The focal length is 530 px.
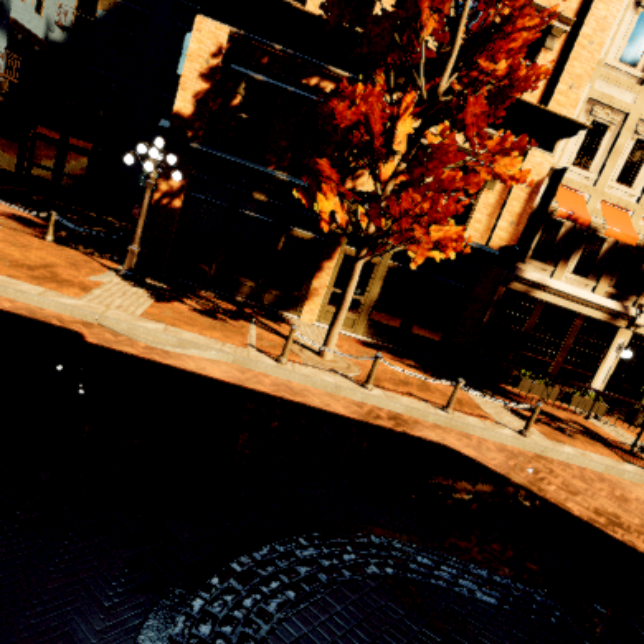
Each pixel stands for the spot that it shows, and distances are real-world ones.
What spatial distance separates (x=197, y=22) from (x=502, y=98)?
8.92 metres

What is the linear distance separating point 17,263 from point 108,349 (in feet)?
15.6

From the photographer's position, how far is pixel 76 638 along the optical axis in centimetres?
341

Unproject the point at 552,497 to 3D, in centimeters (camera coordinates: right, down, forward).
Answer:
(412, 321, 956)

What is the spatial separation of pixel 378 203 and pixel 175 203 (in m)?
6.94

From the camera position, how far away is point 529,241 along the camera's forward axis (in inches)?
672

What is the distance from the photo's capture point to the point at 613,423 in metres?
18.3

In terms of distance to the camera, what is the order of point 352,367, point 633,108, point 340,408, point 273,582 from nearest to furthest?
1. point 273,582
2. point 340,408
3. point 352,367
4. point 633,108

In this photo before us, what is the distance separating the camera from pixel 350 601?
4807mm

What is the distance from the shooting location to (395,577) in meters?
5.41

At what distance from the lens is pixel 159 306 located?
1261cm

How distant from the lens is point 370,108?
10319 millimetres

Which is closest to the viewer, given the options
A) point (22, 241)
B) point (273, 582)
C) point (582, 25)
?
point (273, 582)

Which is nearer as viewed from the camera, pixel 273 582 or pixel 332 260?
pixel 273 582

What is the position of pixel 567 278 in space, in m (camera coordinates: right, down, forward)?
(8.10, -1.34, 18.46)

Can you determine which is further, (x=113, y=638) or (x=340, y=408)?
(x=340, y=408)

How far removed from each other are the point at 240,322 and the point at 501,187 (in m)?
9.26

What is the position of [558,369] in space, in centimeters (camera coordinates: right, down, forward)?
(826, 176, 1913)

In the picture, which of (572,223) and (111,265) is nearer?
(111,265)

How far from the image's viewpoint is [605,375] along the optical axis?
19409 millimetres

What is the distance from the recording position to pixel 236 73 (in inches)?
599

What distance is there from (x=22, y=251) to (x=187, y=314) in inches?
184

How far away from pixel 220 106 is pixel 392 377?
29.6ft
